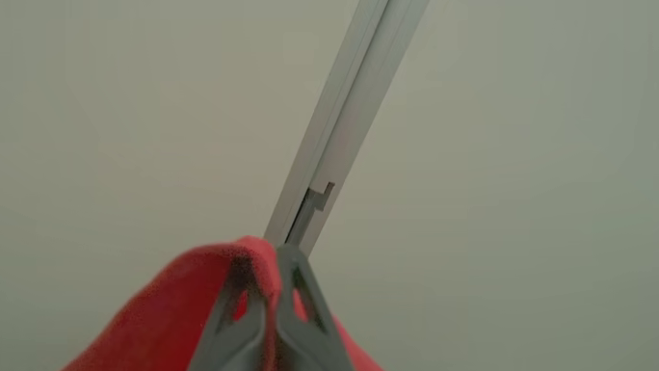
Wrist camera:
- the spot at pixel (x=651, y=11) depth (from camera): 23 inches.
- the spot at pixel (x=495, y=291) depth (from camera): 26 inches.
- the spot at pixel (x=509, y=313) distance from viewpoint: 27 inches.
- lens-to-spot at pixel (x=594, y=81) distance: 23 inches.
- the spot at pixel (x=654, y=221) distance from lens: 29 inches.
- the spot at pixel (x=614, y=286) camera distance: 29 inches.
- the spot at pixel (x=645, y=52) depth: 24 inches.
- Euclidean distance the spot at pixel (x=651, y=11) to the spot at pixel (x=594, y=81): 4 inches.
